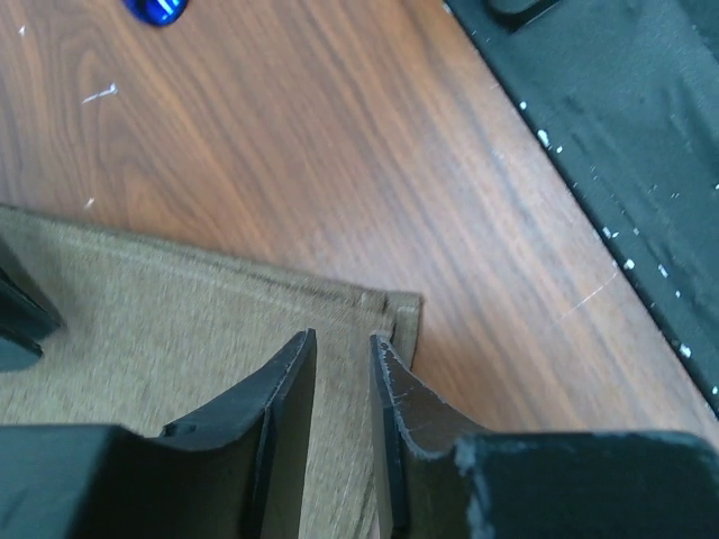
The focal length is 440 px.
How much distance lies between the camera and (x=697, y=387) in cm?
14.8

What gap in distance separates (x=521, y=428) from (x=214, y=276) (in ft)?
0.492

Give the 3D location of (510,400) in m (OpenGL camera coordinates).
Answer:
(0.054, -0.048, -0.165)

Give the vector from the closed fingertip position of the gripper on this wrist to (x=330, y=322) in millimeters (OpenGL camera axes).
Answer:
(-7, 3, -41)

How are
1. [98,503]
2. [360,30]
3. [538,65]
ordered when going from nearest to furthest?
[98,503]
[538,65]
[360,30]

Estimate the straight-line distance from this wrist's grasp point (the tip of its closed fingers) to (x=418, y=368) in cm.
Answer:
4.3

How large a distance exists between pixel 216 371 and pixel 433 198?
12.7 centimetres

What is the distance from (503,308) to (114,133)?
0.223 metres

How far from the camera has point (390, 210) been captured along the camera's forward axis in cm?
18.6

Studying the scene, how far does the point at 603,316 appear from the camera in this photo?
0.159 m

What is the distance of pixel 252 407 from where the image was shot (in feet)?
0.278

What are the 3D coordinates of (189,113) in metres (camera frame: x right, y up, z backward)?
(-0.091, 0.082, -0.224)

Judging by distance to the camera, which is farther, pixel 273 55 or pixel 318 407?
pixel 273 55

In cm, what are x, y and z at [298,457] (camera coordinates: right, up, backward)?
(-1.8, -4.9, -11.6)

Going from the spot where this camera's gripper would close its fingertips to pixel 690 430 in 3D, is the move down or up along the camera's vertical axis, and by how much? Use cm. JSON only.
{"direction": "down", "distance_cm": 2.9}

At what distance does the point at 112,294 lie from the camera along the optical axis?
227mm

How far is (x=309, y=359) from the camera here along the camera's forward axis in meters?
0.133

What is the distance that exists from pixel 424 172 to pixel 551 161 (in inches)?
1.96

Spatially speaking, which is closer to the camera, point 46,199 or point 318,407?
point 318,407

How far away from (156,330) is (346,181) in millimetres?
120

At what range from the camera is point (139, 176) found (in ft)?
0.752

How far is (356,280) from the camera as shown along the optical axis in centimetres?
18.8

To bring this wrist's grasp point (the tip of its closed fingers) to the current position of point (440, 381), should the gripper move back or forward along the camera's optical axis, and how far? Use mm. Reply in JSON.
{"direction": "forward", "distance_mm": 25}

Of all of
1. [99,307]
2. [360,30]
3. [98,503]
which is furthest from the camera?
[99,307]

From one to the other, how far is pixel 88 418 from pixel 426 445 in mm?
227

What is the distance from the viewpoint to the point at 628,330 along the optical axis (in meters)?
0.156

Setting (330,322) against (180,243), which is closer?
(330,322)
